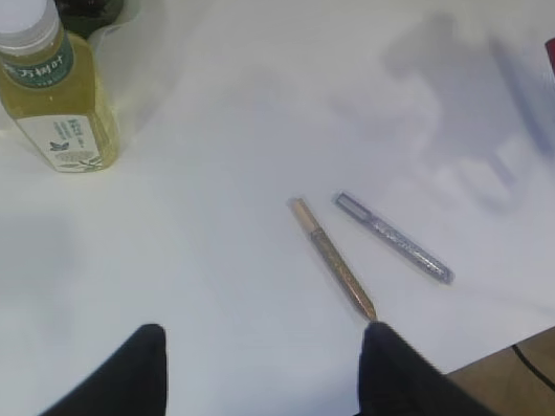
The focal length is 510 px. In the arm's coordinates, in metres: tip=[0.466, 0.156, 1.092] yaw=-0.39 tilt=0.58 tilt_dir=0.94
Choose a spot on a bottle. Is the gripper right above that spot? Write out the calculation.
Bottle: pixel (48, 83)
Going straight down, the gripper lands at: (199, 332)
Offset right in the image ≈ -0.100 m
Offset up in the image ≈ 0.145 m
Image right, in the arm's axes = (cos(yaw), sin(yaw)) = (cos(-0.39), sin(-0.39)) = (0.925, -0.380)
Image up, in the arm's axes = (-sin(yaw), cos(yaw)) = (0.380, 0.925)
Move = offset right * image right + offset up * image up = -0.100 * (0.925, -0.380) + 0.145 * (0.380, 0.925) = (-0.037, 0.172) m
Goal = tip + move = (0.466, 0.156) + (-0.037, 0.172) = (0.429, 0.328) m
Length of the move = sqrt((-0.037)^2 + 0.172^2) = 0.176 m
Lined up (within 0.02 m)? 0.176 >= 0.02, so no
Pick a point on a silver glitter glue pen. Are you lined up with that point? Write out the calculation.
Silver glitter glue pen: pixel (399, 242)
Going straight down, the gripper lands at: (199, 332)
Offset right in the image ≈ 0.178 m
Offset up in the image ≈ 0.082 m
Image right, in the arm's axes = (cos(yaw), sin(yaw)) = (cos(-0.39), sin(-0.39)) = (0.925, -0.380)
Image up, in the arm's axes = (-sin(yaw), cos(yaw)) = (0.380, 0.925)
Move = offset right * image right + offset up * image up = 0.178 * (0.925, -0.380) + 0.082 * (0.380, 0.925) = (0.196, 0.008) m
Goal = tip + move = (0.466, 0.156) + (0.196, 0.008) = (0.662, 0.164) m
Length of the move = sqrt(0.196^2 + 0.008^2) = 0.196 m
Lined up (within 0.02 m)? 0.196 >= 0.02, so no
